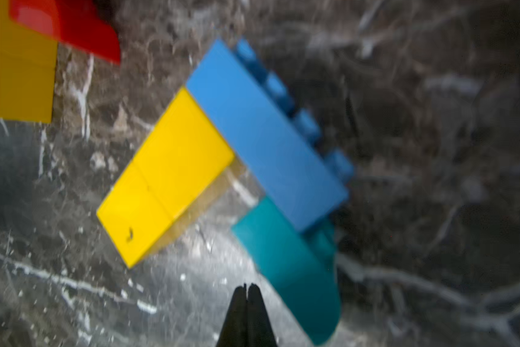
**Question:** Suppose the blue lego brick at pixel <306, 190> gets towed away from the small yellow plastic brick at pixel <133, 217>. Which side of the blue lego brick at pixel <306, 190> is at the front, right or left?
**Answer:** Right

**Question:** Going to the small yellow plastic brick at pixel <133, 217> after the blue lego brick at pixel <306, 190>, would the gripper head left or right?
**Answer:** Left

